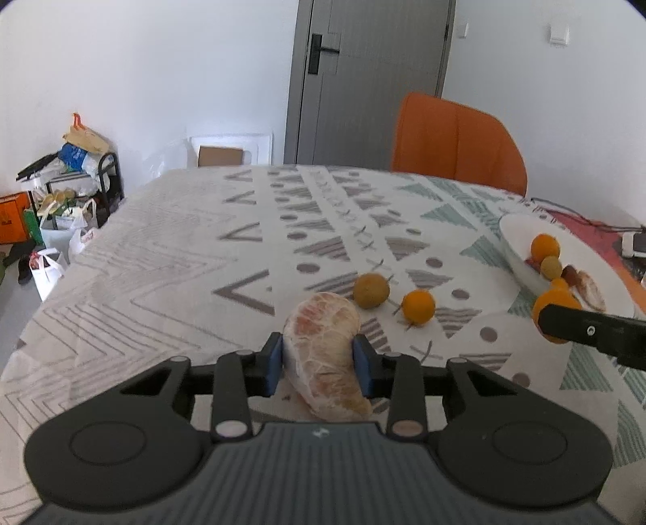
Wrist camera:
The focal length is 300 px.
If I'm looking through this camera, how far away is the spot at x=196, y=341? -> 17.4 centimeters
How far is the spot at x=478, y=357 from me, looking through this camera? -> 18.7 centimeters
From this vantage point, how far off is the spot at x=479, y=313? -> 22.4 centimeters
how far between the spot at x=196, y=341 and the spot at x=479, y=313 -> 21.6 centimeters
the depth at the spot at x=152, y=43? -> 104.7 centimeters
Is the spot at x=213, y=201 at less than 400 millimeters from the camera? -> yes
